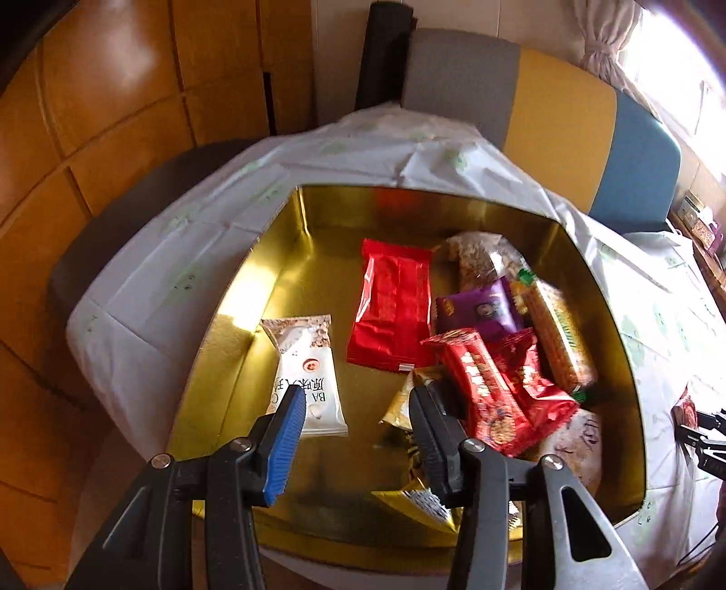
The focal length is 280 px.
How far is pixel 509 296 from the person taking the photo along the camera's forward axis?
0.602 ft

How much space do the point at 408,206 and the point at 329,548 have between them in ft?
0.916

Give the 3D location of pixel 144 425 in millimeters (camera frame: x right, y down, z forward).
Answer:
(-165, 84, 159)

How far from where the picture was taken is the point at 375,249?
237mm

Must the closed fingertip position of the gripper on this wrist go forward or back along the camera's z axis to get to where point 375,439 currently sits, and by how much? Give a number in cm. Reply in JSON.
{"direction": "forward", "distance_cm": 2.8}

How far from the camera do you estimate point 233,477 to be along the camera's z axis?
0.198ft

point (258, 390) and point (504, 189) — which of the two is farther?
point (504, 189)

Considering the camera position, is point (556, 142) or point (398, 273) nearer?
point (398, 273)

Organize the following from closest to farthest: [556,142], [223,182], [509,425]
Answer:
[509,425], [223,182], [556,142]

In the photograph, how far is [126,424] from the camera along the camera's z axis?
0.159m

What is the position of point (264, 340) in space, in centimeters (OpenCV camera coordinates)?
(-6.9, 1.7, 20.1)

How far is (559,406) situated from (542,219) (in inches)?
7.67

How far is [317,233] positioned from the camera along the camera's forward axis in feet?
0.903

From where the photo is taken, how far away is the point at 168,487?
0.053m

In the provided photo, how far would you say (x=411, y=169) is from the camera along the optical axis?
0.359 meters

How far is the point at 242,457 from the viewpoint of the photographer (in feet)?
0.226

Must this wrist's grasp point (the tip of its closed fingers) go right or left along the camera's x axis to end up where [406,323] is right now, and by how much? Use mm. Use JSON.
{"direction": "right", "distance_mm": 35}

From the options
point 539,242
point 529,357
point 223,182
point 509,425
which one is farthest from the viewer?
point 223,182

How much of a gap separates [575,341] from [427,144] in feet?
1.318

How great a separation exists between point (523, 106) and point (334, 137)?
2.177 ft

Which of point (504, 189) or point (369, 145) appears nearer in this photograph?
point (504, 189)

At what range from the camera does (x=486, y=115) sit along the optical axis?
658mm

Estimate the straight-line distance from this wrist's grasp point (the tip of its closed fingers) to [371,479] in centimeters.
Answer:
6.2

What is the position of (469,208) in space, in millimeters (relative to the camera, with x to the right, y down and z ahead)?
(109, -105, 240)

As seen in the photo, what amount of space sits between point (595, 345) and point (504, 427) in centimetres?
12.7

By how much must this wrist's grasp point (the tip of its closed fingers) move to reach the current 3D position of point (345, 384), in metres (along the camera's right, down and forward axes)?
(-0.008, 0.010, 0.051)

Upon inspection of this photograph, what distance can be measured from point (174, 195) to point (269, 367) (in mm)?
398
